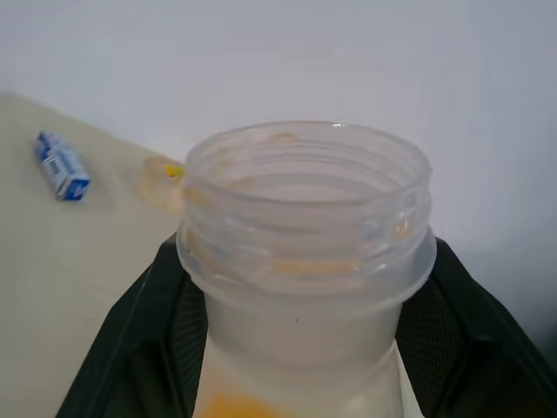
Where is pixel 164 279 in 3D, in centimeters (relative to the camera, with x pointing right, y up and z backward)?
(-2.1, -1.4, -6.6)

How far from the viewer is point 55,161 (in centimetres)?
46.9

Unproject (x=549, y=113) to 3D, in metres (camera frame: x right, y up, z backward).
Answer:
(0.636, 0.219, -0.784)

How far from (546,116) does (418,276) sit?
96.2cm

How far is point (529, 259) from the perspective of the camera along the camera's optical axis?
2.861 ft

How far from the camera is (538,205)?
2.707 ft

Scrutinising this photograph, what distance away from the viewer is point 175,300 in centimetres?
6.2

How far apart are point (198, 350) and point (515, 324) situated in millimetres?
61

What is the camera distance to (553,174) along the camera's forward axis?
31.73 inches

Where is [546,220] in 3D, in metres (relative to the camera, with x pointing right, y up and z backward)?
(0.672, -0.030, -0.835)

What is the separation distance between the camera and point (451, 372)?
6.3cm

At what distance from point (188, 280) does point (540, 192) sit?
100.0 centimetres

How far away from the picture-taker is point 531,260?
0.873 metres

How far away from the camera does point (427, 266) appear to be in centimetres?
7.0

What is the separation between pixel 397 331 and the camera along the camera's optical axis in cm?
7.9
